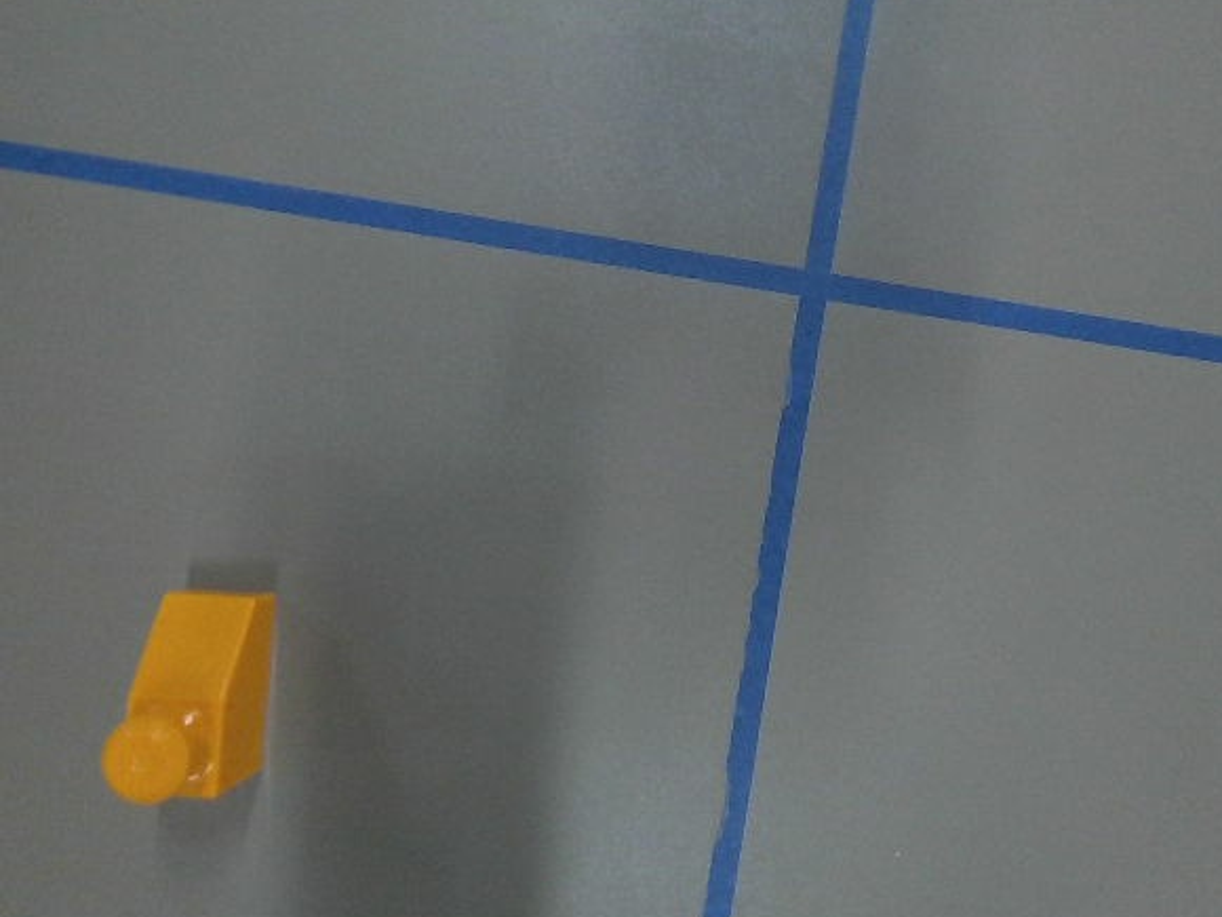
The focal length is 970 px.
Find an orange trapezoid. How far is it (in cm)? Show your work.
Position in the image: (192, 698)
Opposite edges: (180, 797), (197, 591)
Size in the image = sqrt((197 - 180)**2 + (797 - 591)**2) = 207 px
Actual size ~ 6.6 cm
Depth = focal length * actual size / size in the image = 970 * 6.6 / 207 = 30.9 cm
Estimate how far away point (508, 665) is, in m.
0.348
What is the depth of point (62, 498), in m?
0.346
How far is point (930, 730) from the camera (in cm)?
35.1
